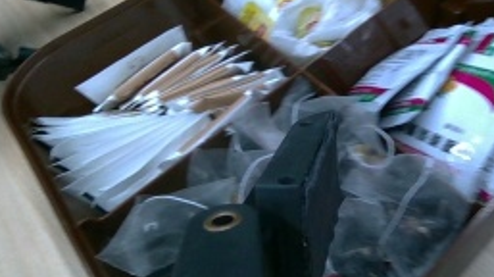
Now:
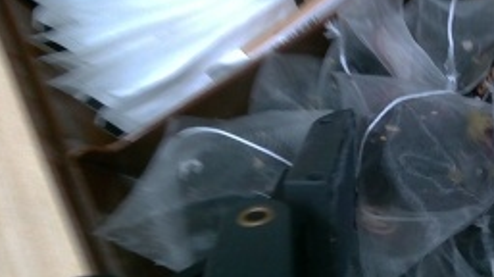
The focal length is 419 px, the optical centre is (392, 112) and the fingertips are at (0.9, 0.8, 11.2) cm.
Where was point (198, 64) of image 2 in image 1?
[152, 164]
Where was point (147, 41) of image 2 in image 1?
[119, 156]
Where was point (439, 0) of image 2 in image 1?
[292, 104]
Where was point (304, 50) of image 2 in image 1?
[217, 146]
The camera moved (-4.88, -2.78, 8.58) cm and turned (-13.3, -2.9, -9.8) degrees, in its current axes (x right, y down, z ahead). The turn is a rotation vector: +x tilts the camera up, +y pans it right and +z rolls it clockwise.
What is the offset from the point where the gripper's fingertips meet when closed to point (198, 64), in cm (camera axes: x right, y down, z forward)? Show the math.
Same point in image 1: (152, 164)
Lens distortion: small
With the camera's turn undone = (152, 164) rotated by (13.3, 2.9, 9.8) degrees = (180, 27)
Disparity in y = 27 - 64 = -37 px
Pixels from centre = 27 - 112 = -85 px
Depth = (focal length * move down - pixels from centre * move ahead) / disparity = (419 * (-2.78) - (-85) * 8.58) / (-37) = (-1164.82 - (-729.3)) / (-37) = -435.52 / (-37) = 11.8 cm
Right of the camera = (x - centre x) * depth / focal length = (198 - 392) * 11.8 / 419 = -5.5 cm
Down from the camera = (y - centre y) * depth / focal length = (64 - 112) * 11.8 / 419 = -1.4 cm
Offset = (right, down, depth) - fingertips = (-5.5, -1.4, 11.8) - (0.9, 0.8, 11.2) = (-6.4, -2.2, 0.6) cm
Between the fingers? no
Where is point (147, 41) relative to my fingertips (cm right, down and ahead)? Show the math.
Same point in image 1: (119, 156)
Lens distortion: small
With the camera's turn undone = (119, 156) rotated by (13.3, 2.9, 9.8) degrees = (149, 14)
Disparity in y = 14 - 41 = -27 px
Pixels from centre = 14 - 112 = -98 px
Depth = (focal length * move down - pixels from centre * move ahead) / disparity = (419 * (-2.78) - (-98) * 8.58) / (-27) = (-1164.82 - (-840.84)) / (-27) = -323.98 / (-27) = 12.0 cm
Right of the camera = (x - centre x) * depth / focal length = (147 - 392) * 12.0 / 419 = -7.0 cm
Down from the camera = (y - centre y) * depth / focal length = (41 - 112) * 12.0 / 419 = -2.0 cm
Offset = (right, down, depth) - fingertips = (-7.0, -2.0, 12.0) - (0.9, 0.8, 11.2) = (-7.9, -2.8, 0.8) cm
Between the fingers? no
